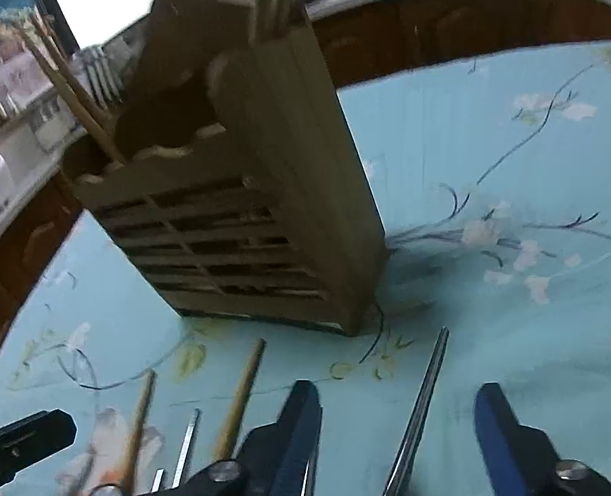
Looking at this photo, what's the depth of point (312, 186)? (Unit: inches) 6.3 in
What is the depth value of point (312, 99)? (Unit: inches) 6.1 in
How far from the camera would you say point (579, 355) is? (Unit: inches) 5.0 in
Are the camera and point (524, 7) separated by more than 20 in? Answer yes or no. Yes
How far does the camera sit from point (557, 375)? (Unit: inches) 5.0 in
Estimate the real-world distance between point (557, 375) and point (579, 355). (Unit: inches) 0.5 in
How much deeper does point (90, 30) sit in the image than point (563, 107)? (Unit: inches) 56.1 in
